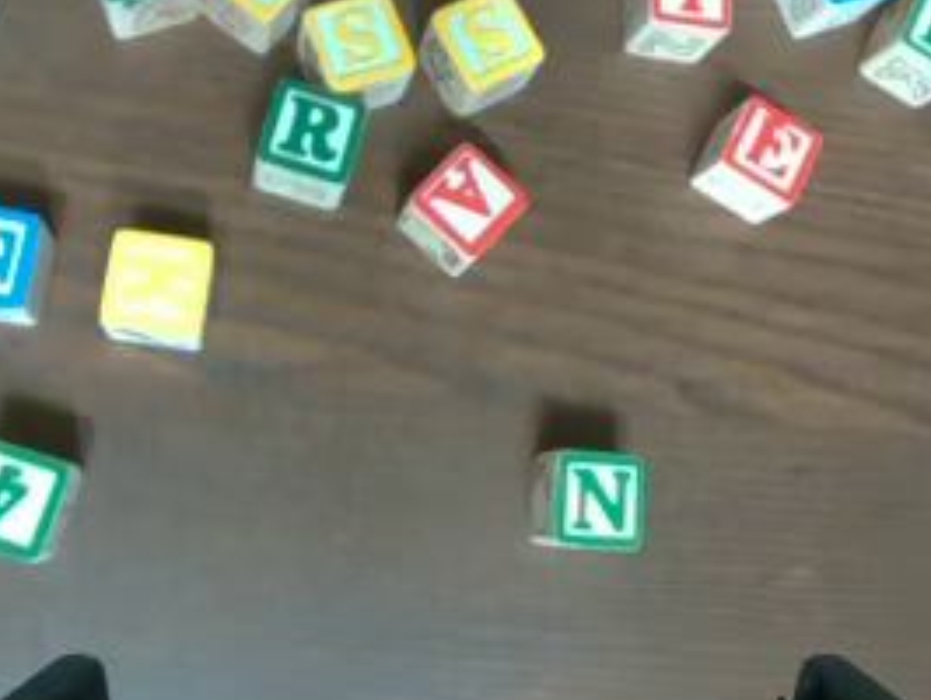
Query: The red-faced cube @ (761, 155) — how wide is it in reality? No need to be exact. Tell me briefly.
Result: Approximately 4cm.
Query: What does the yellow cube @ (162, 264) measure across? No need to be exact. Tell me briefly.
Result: Around 3cm, I'd say.
